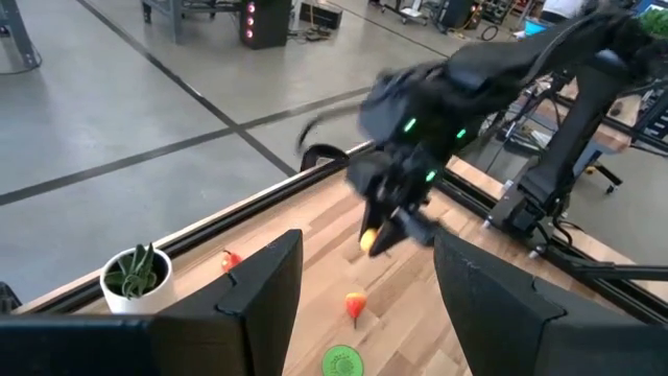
### Approach-axis distance from fingertips to the white pot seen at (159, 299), please.
(A) 5.0 inches
(B) 9.3 inches
(C) 17.2 inches
B

### Across and up/down, how far is the white pot from where the TCP is pointing?
(A) right: 8.8 inches / down: 8.0 inches
(B) left: 8.8 inches / up: 8.0 inches
(C) right: 8.8 inches / up: 8.0 inches
(D) left: 8.8 inches / down: 8.0 inches
D

